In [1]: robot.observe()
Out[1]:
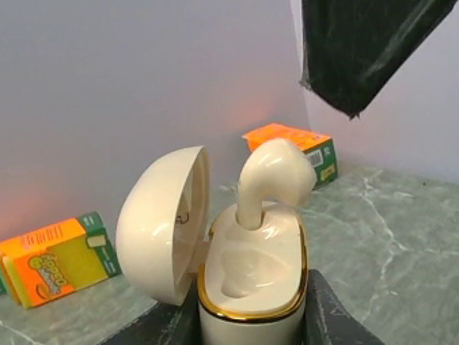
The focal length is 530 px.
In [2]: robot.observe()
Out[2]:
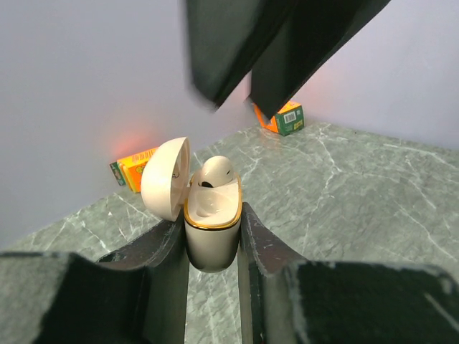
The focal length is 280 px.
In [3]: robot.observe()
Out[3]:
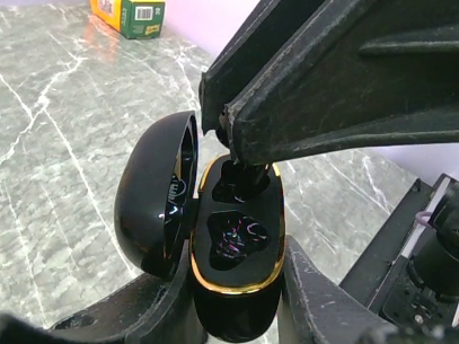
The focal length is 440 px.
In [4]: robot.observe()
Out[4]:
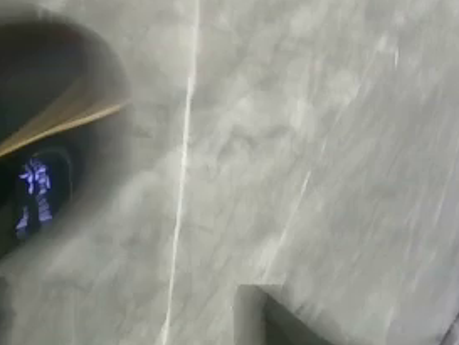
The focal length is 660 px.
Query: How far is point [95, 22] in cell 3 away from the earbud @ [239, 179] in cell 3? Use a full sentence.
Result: The straight-line distance between point [95, 22] in cell 3 and the earbud @ [239, 179] in cell 3 is 79.5 centimeters.
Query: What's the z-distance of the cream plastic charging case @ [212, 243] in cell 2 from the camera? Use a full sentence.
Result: The camera sees the cream plastic charging case @ [212, 243] in cell 2 at a depth of 10.3 centimeters.
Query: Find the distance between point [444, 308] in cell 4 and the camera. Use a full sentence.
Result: From the lens, point [444, 308] in cell 4 is about 51.6 centimeters away.
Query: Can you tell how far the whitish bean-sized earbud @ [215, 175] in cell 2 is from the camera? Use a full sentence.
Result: The camera is separated from the whitish bean-sized earbud @ [215, 175] in cell 2 by 12.5 centimeters.
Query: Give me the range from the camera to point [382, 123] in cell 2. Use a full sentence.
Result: The distance from the camera to point [382, 123] in cell 2 is 69.7 centimeters.
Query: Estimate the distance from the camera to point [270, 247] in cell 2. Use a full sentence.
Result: Relative to the camera, point [270, 247] in cell 2 sits at a depth of 8.7 centimeters.
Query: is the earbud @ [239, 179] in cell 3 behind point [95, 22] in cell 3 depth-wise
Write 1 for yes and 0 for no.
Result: 0
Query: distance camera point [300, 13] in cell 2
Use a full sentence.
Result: From where the picture was taken, point [300, 13] in cell 2 is about 10.6 centimeters away.
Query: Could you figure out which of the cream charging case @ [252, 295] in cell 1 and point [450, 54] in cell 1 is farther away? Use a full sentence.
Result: In terms of distance to the camera, between the cream charging case @ [252, 295] in cell 1 and point [450, 54] in cell 1 the larger belongs to point [450, 54] in cell 1.
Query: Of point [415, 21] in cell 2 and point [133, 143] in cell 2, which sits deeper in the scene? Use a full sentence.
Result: Out of point [415, 21] in cell 2 and point [133, 143] in cell 2, the one further from the camera is point [133, 143] in cell 2.
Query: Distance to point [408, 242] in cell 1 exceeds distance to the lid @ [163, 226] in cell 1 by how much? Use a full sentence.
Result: The extra depth of point [408, 242] in cell 1 over the lid @ [163, 226] in cell 1 is 52.4 centimeters.
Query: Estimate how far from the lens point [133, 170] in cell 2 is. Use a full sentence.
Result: The photo places point [133, 170] in cell 2 at a depth of 65.1 centimeters.
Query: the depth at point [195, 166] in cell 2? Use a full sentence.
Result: In camera coordinates, point [195, 166] in cell 2 has a depth of 73.7 centimeters.
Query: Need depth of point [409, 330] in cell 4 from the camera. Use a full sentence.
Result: Seen from the camera, point [409, 330] in cell 4 lies at a depth of 44.9 centimeters.
